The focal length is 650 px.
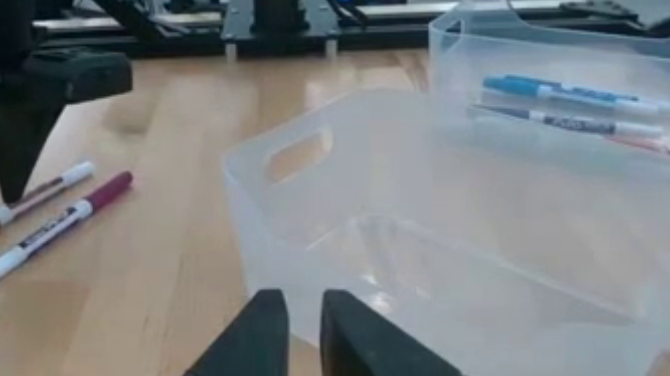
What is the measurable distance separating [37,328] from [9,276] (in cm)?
5.9

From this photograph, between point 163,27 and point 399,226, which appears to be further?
point 163,27

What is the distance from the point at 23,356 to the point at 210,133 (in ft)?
0.94

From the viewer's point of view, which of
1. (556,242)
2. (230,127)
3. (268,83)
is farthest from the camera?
(268,83)

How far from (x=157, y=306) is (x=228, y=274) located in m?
0.05

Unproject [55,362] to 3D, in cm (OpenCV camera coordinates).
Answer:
(-13.5, 8.5, 29.5)

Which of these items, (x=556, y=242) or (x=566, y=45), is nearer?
(x=556, y=242)

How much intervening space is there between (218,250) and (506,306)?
6.51 inches

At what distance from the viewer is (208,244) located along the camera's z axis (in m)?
0.40

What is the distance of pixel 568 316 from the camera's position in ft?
1.13

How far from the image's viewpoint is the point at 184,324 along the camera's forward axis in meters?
0.33

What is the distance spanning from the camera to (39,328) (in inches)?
12.48

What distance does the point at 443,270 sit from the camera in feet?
1.23

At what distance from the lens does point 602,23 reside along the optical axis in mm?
810

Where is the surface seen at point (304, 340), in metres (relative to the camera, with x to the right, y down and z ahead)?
(-0.015, 0.074, 0.311)

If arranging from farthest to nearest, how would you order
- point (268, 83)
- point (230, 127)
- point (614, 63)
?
point (268, 83), point (230, 127), point (614, 63)

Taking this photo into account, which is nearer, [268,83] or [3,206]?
[3,206]

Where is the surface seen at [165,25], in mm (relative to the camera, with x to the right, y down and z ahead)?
(-199, -190, 752)

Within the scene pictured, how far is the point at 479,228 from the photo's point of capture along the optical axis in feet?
1.30

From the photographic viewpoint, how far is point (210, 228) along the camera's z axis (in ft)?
1.36

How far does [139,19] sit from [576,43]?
46.8 centimetres

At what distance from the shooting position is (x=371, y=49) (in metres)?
0.77

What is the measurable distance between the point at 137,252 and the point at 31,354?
0.10 m
